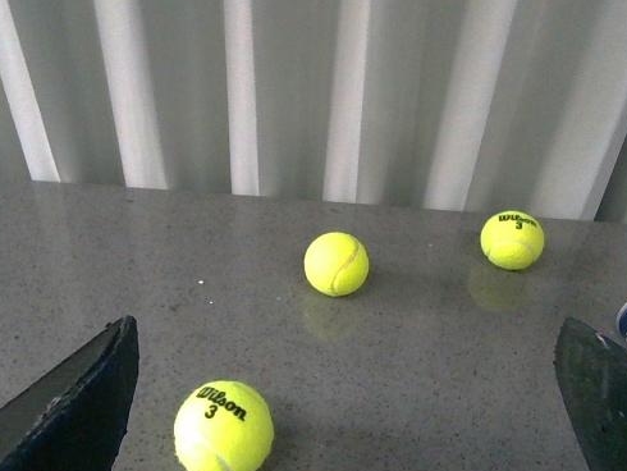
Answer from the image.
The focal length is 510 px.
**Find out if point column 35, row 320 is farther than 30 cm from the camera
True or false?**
True

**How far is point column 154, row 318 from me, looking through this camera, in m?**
0.493

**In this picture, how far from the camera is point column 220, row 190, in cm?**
73.8

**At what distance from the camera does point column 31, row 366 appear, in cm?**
43.0

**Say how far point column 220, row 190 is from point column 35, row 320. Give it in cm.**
32.6

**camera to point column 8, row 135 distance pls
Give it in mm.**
710

